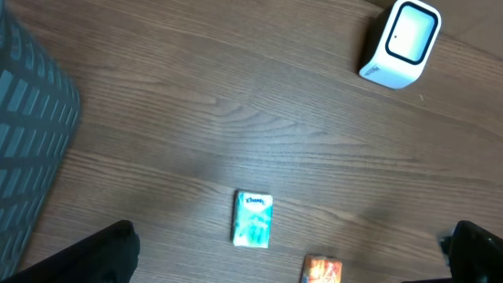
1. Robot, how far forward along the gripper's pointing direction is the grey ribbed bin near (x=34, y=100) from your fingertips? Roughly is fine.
16 cm.
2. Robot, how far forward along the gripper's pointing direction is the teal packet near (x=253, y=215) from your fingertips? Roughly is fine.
25 cm.
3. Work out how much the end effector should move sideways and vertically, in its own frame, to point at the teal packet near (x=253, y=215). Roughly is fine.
Left 4 cm / down 22 cm.
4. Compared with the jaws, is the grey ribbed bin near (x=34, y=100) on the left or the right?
Left.
